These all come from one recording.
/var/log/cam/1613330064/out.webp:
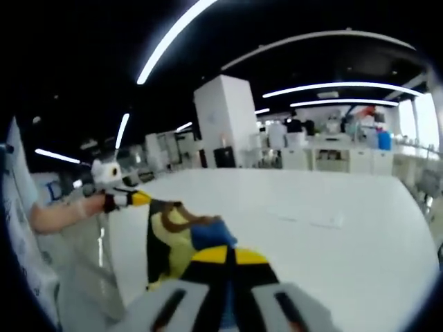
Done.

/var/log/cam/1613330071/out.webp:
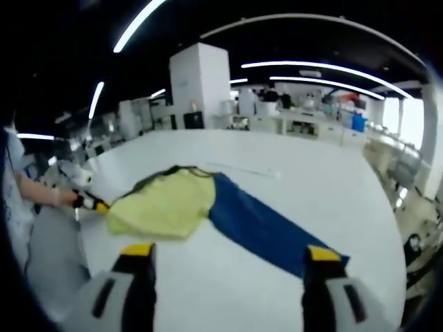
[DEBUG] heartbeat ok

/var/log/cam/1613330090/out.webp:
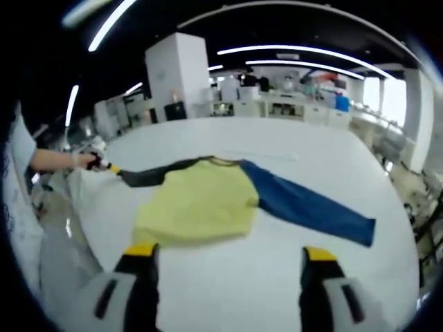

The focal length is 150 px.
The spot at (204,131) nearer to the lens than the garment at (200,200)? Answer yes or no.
No.
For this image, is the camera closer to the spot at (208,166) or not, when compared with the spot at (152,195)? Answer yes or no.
No.
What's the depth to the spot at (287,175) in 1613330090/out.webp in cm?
40 centimeters.
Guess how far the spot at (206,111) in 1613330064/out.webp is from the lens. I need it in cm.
315 centimeters.
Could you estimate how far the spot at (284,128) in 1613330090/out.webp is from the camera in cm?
72 centimeters.
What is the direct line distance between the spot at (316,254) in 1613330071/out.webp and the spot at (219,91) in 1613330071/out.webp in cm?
340 centimeters.
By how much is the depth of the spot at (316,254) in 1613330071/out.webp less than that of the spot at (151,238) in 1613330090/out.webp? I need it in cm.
17 centimeters.
